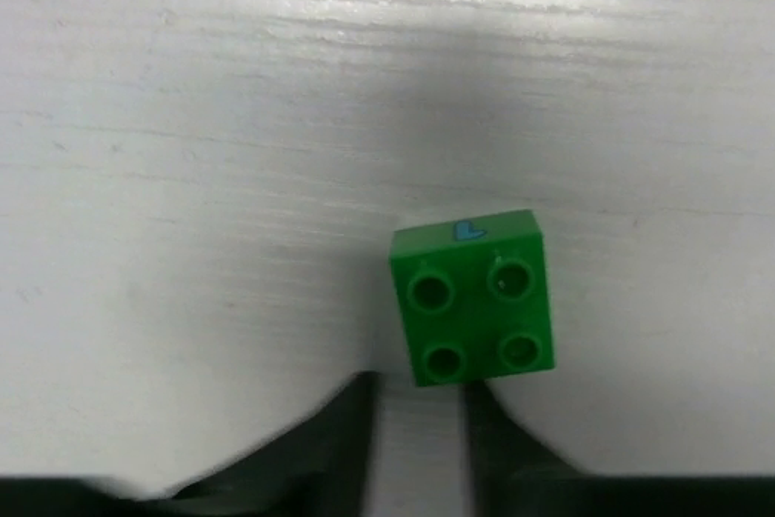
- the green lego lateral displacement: 1.1 cm to the right
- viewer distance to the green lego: 11.6 cm
